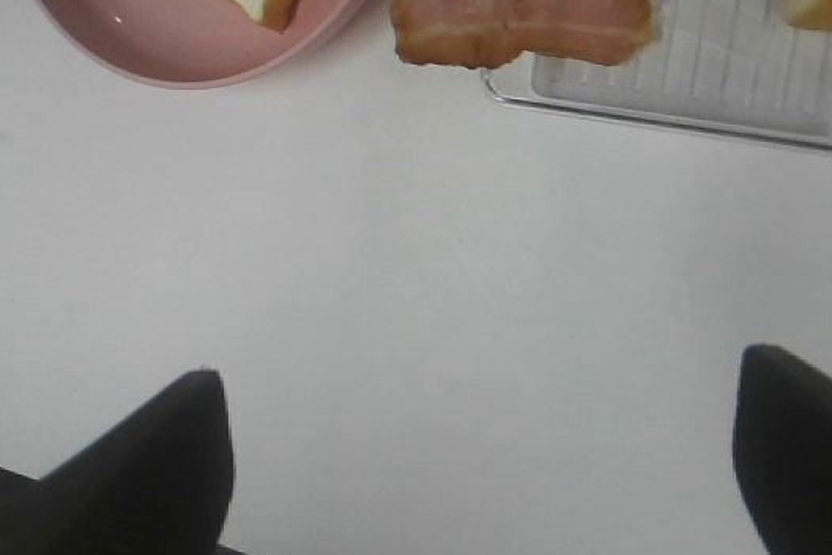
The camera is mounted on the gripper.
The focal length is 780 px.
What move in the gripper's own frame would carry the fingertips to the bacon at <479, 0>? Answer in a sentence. Measured from the fingertips in the gripper frame, the bacon at <479, 0> lies 0.7 centimetres to the right, 4.3 centimetres up and 16.9 centimetres forward.
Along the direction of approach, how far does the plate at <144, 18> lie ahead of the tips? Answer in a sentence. The forward offset of the plate at <144, 18> from the gripper's fingertips along the approach axis is 28.4 centimetres.
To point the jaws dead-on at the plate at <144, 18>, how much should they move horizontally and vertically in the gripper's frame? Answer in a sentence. Centering the claw on the plate at <144, 18> means moving it 14.7 centimetres to the left and 2.3 centimetres up.
